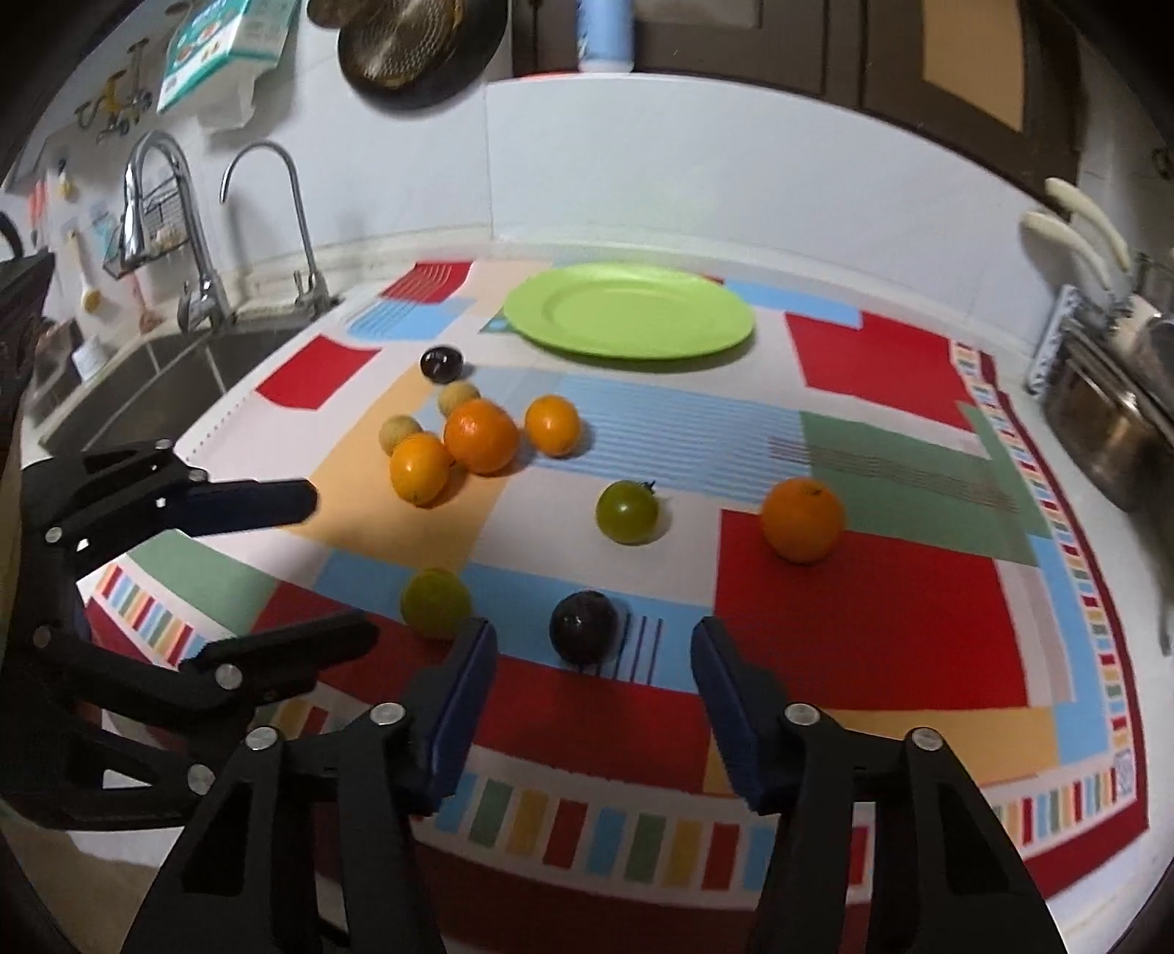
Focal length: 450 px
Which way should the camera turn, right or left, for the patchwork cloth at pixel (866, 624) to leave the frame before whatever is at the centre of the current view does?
left
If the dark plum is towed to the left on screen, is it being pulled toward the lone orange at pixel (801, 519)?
no
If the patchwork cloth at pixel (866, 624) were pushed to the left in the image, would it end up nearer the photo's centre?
yes
